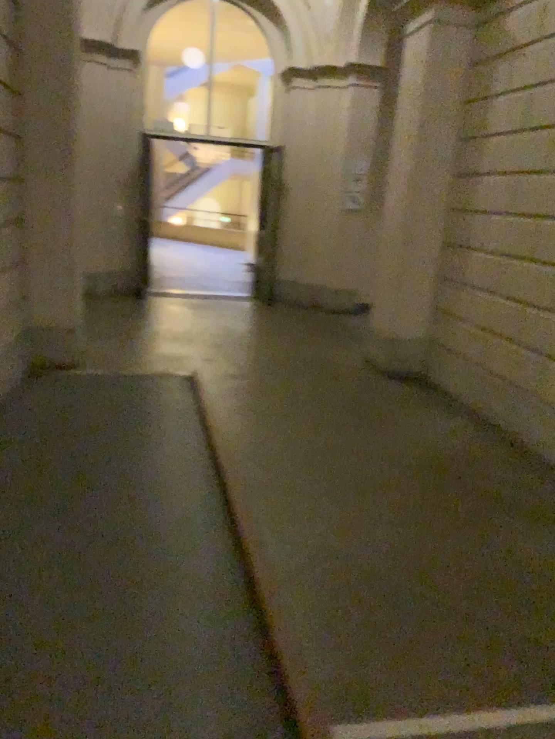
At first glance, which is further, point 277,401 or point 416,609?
point 277,401

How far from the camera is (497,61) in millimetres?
4555

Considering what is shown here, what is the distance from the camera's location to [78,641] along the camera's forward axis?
1.59 meters

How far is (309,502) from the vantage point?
3123 mm

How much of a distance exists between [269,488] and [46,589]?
1.55 metres

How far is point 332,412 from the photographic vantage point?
4.47 meters

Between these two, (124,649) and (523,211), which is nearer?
(124,649)

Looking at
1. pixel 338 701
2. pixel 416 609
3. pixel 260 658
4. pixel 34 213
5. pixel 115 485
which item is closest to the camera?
pixel 260 658

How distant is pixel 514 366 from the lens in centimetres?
421

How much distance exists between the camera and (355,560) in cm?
265

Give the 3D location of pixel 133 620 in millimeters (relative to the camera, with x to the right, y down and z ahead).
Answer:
(-391, 708, 1693)

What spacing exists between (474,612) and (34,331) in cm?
367

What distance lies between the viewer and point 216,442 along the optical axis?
3588 mm

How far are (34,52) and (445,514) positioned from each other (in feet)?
13.2

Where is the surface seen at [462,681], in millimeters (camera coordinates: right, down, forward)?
(604, 1040, 2016)

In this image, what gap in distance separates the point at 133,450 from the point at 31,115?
267 centimetres

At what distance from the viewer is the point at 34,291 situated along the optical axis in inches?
183

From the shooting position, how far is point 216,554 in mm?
2092

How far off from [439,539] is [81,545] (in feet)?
5.31

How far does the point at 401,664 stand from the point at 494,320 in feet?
9.74

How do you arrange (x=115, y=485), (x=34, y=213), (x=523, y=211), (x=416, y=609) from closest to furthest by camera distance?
1. (x=416, y=609)
2. (x=115, y=485)
3. (x=523, y=211)
4. (x=34, y=213)

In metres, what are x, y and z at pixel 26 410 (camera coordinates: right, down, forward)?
(-1.49, 0.29, 3.71)
